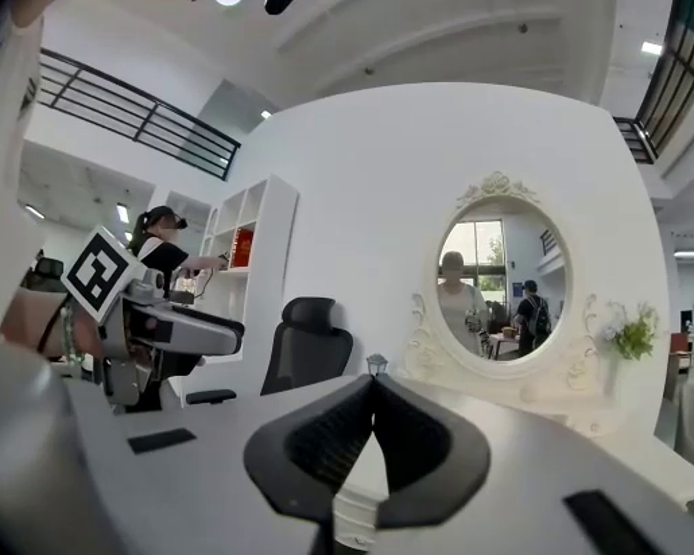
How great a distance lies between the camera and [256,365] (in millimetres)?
1128

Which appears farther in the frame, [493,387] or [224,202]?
[224,202]

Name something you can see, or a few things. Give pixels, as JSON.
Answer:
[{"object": "mirror", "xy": [499, 278]}]

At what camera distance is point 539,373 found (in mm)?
430

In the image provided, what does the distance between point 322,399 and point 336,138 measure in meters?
1.61

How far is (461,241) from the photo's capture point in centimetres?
66.2

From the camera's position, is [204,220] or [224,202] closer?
[224,202]

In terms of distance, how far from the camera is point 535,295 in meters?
0.50

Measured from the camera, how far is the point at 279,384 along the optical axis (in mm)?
965

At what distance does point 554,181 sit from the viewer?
481 millimetres

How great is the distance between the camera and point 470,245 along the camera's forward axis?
0.64 meters

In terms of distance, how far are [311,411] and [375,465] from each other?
2.431 feet

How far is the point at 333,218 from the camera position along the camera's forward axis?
1.12m

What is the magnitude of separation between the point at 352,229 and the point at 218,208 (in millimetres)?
1416

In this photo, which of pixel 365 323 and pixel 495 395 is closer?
pixel 495 395

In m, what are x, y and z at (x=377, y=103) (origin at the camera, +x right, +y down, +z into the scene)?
(0.175, -1.223, 1.153)

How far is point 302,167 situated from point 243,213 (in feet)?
1.83

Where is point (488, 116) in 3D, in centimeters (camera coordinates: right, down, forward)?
(64.8, -78.6, 67.4)
